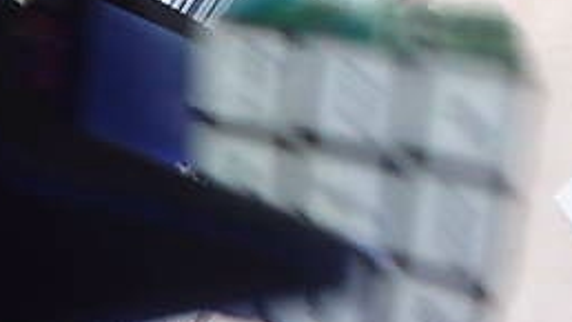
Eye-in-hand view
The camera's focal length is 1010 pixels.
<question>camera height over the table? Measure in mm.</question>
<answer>258 mm</answer>
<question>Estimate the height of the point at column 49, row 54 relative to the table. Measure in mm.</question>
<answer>207 mm</answer>
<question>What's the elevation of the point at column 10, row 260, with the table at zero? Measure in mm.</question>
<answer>206 mm</answer>
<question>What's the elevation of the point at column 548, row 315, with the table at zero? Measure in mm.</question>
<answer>0 mm</answer>
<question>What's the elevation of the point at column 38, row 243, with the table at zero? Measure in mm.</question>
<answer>204 mm</answer>
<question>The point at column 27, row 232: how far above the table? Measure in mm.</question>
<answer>207 mm</answer>
